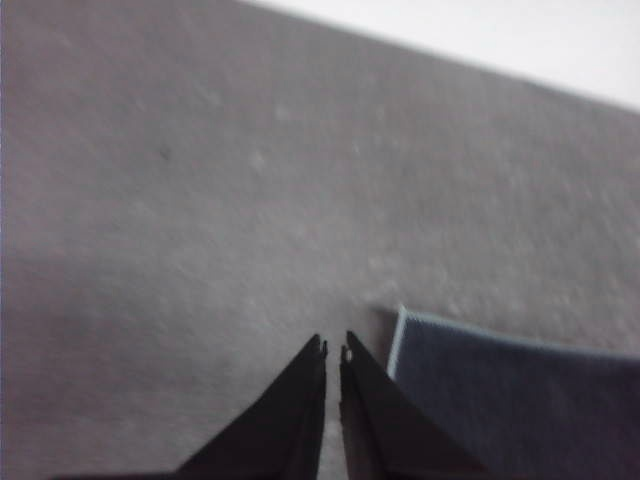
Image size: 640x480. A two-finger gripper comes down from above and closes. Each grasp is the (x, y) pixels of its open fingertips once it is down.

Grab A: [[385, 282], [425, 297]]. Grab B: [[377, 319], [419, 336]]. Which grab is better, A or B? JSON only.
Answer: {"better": "B", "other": "misses"}

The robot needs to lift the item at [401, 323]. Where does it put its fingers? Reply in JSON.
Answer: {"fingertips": [[380, 321], [415, 336]]}

